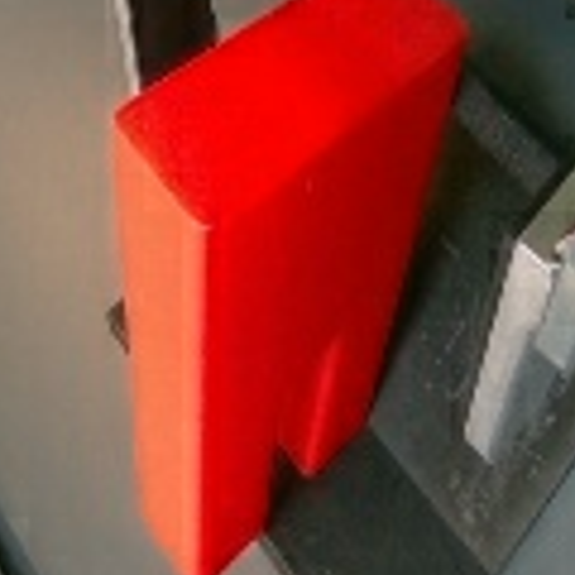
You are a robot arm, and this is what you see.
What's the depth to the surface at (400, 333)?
20.9 cm
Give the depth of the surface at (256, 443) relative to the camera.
16.3 cm
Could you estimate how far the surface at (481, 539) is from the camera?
19.8 cm
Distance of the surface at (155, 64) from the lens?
16.1 cm
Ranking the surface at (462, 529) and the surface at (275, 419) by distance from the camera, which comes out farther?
the surface at (462, 529)
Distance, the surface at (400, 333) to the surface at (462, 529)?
4.4 cm
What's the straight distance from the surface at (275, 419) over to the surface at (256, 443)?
0.6 cm
